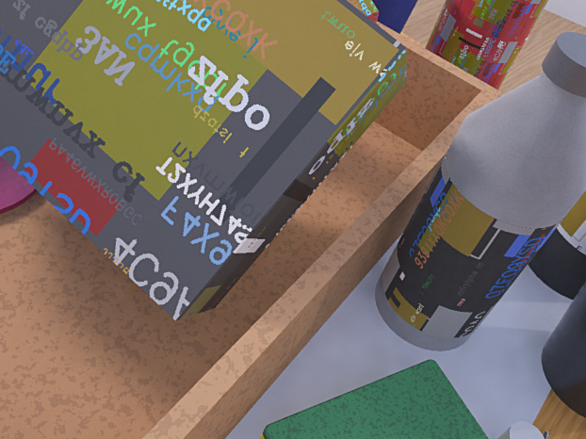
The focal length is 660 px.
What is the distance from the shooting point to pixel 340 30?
283mm

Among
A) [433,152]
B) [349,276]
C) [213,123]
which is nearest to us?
[213,123]

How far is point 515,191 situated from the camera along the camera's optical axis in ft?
0.987

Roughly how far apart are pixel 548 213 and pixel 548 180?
0.062 ft

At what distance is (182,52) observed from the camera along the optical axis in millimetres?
295

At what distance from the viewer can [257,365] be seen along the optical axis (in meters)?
0.291

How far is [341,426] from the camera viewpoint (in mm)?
313

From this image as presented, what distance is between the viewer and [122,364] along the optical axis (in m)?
0.342

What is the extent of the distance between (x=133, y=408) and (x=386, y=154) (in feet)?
0.907

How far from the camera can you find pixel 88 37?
303 mm

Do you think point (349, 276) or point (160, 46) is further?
point (349, 276)

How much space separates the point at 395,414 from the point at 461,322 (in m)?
0.078

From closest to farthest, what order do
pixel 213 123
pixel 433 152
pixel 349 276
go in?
pixel 213 123
pixel 349 276
pixel 433 152

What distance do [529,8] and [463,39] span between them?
53 mm

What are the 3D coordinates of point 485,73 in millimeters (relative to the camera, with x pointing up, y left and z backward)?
(121, -159, -541)

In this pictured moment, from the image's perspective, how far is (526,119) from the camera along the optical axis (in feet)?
0.969

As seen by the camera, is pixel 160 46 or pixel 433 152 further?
pixel 433 152

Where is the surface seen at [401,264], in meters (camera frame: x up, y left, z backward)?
(-0.026, -0.062, -0.377)

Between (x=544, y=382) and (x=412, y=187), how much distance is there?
14.6 centimetres

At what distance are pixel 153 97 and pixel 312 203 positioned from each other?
0.590ft

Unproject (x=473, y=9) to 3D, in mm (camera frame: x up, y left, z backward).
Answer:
(163, -140, -510)

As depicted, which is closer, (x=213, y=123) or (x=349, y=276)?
(x=213, y=123)

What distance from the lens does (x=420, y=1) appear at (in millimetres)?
2720
